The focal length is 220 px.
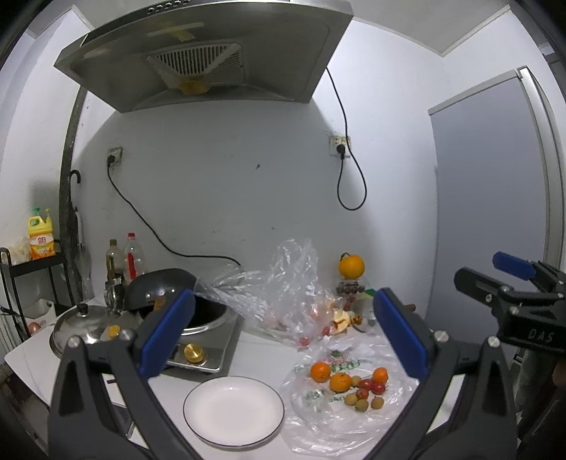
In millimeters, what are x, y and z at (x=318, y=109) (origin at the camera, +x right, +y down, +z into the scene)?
(160, -509, 815)

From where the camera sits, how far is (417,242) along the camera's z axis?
90.0 cm

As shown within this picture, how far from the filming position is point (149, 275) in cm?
56.0

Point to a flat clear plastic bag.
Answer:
(340,428)

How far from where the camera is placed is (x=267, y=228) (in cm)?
82.5

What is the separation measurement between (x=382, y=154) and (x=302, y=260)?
63.8cm

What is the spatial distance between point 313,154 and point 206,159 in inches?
16.68

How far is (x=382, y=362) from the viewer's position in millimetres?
409

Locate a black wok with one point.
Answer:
(198, 311)

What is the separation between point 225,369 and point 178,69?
90.0 cm

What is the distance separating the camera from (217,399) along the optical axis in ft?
1.004

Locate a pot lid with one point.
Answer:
(81, 326)

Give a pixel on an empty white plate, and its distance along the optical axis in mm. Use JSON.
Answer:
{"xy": [234, 410], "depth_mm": 283}

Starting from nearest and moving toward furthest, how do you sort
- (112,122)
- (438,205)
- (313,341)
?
(313,341)
(112,122)
(438,205)

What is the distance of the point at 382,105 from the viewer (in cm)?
84.2

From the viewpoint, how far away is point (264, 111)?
79.4cm

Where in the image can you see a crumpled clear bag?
(279, 287)

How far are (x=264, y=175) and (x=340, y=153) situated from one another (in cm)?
32.1

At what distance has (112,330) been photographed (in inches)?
13.69

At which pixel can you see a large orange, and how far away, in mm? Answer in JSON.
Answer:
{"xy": [351, 265], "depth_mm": 733}

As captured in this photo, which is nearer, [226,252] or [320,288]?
[320,288]

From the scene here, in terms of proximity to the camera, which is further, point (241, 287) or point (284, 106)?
point (284, 106)

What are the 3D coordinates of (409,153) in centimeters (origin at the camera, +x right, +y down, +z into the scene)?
(61.6, -36.1, 87.0)
